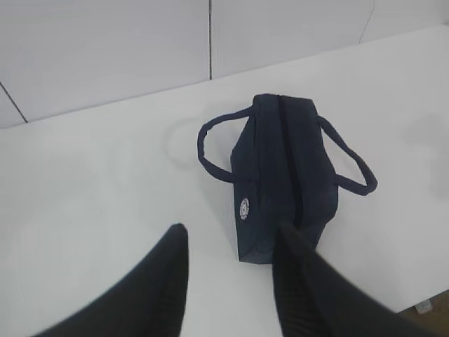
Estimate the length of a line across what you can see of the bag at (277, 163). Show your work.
Physical size: about 23.5 cm
Edge pixels: (246, 107), (319, 240)
Size in pixels = sqrt((319 - 246)^2 + (240 - 107)^2) = 152 px
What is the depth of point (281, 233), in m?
0.109
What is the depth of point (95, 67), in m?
0.690
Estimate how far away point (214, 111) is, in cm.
76.6
